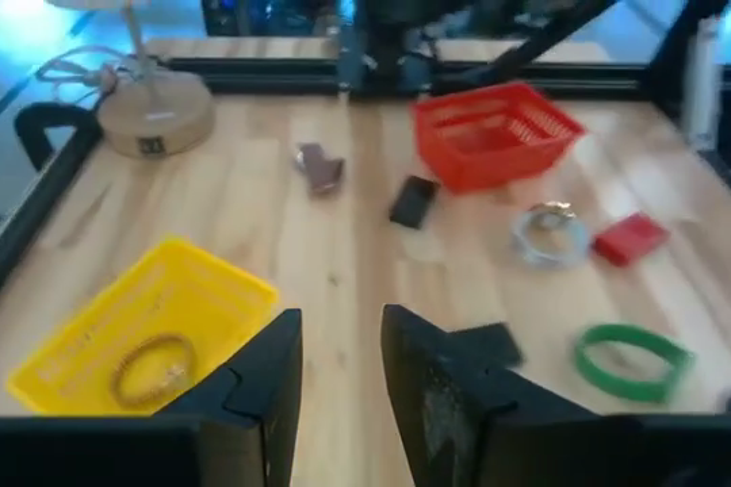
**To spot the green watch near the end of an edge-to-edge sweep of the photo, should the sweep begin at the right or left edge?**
Left

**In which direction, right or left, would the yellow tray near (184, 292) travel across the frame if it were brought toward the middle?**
Right

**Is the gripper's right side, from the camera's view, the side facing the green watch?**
Yes

